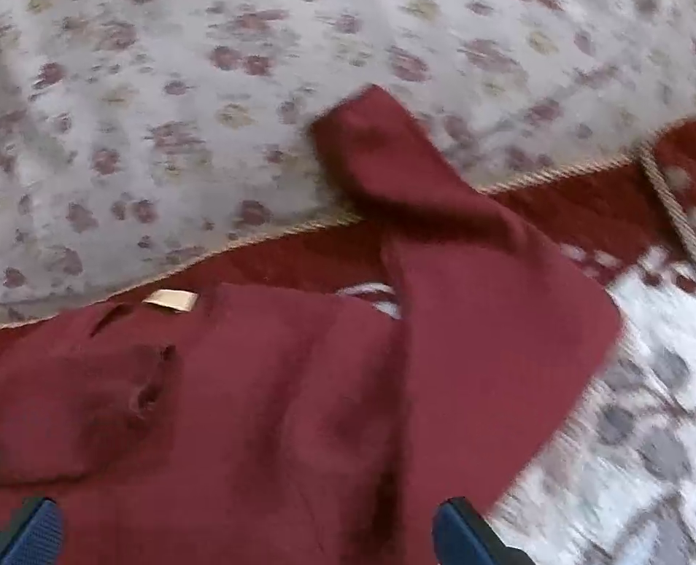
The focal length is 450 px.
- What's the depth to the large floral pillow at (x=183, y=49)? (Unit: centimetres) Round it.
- 32 centimetres.
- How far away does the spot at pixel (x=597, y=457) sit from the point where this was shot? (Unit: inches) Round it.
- 7 inches.
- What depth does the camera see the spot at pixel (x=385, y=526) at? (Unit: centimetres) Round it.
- 15 centimetres.
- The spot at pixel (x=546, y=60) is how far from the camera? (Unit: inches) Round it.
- 12 inches.
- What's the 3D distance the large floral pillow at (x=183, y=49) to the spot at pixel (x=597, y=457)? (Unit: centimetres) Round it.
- 40 centimetres.
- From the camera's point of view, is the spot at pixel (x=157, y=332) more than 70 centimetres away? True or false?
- False.
